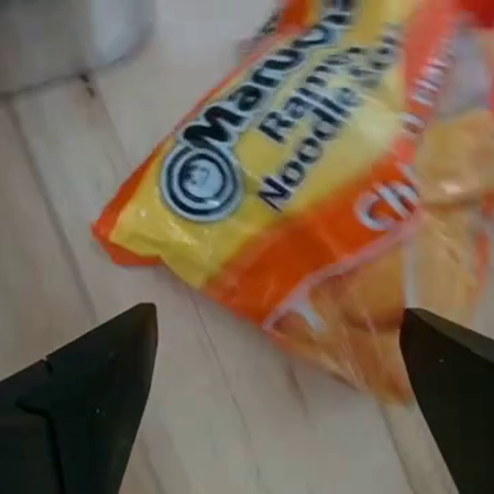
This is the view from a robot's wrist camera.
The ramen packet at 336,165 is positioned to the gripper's right.
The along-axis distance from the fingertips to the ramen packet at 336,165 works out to 0.022 m.
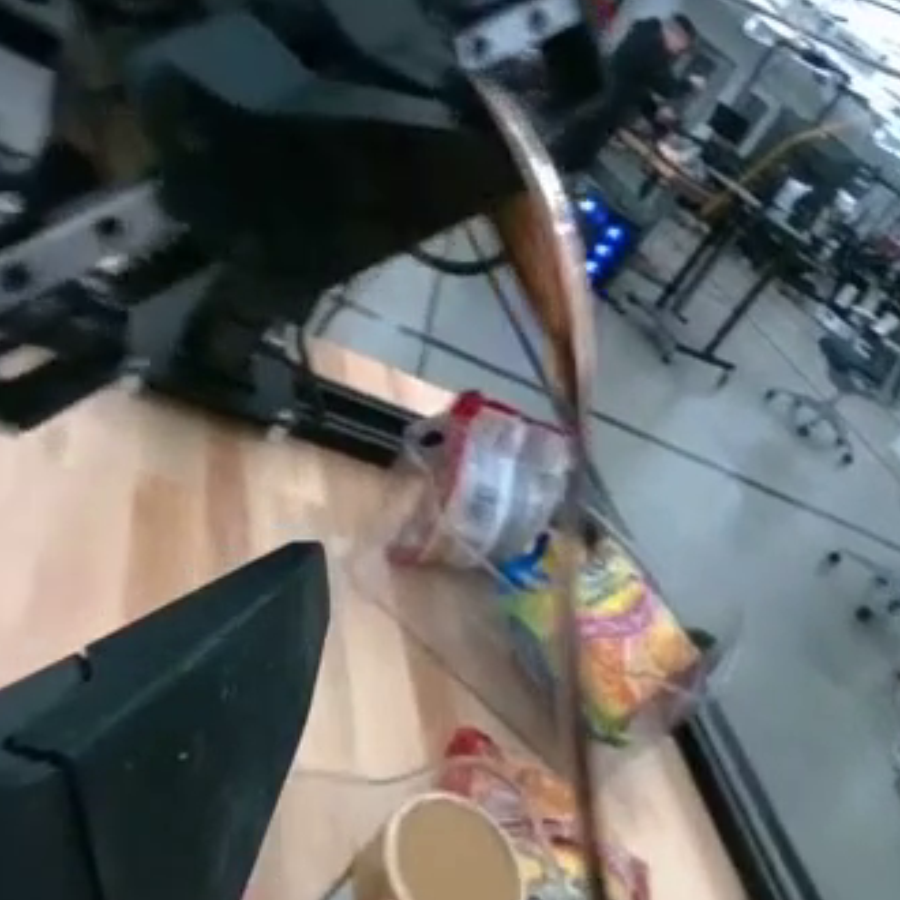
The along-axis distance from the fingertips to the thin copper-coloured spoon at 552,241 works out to 0.054 m.
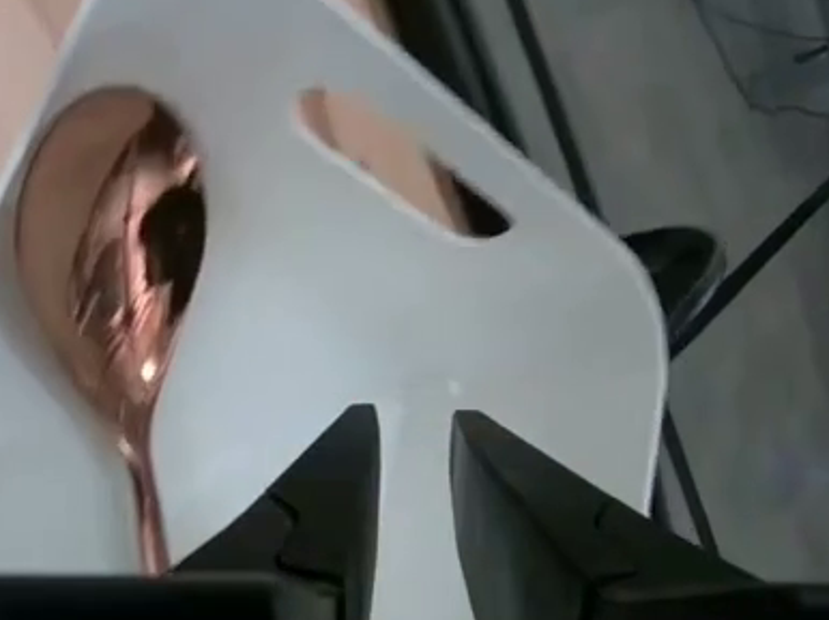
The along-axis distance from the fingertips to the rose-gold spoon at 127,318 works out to 0.037 m.
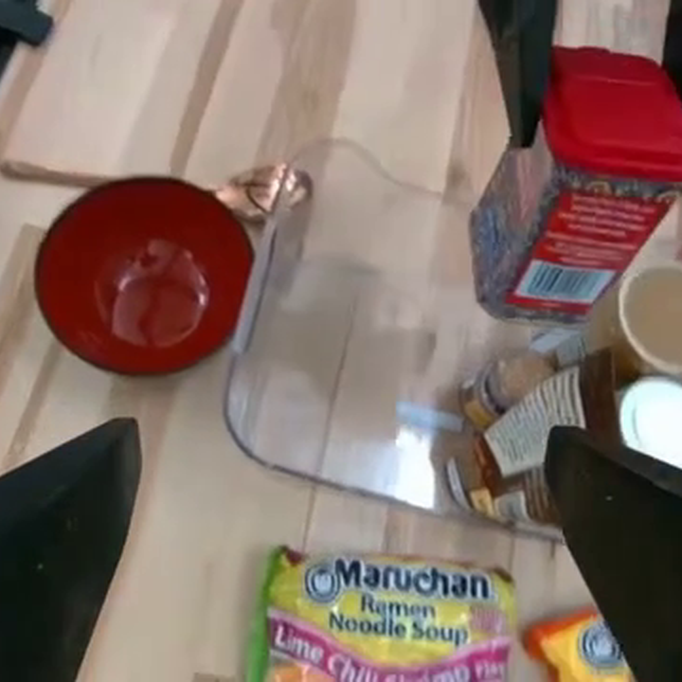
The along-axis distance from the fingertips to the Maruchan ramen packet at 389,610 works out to 0.147 m.
